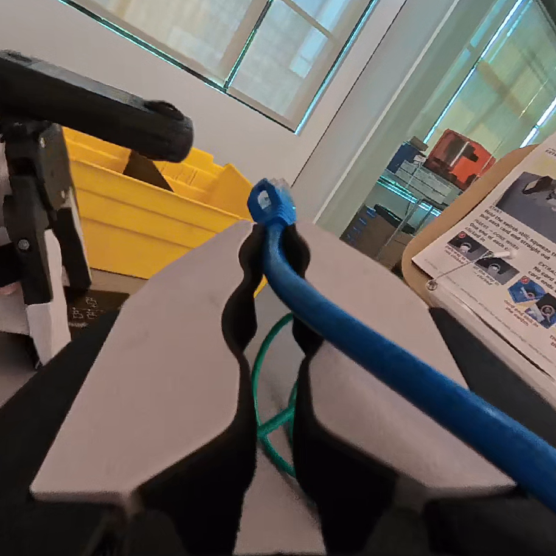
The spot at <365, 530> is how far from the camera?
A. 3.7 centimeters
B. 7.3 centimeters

B.

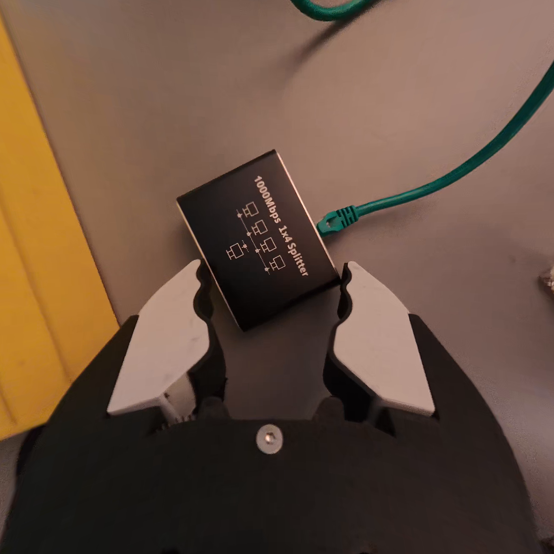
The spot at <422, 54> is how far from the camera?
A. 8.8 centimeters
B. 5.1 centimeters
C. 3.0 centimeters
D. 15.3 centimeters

D.

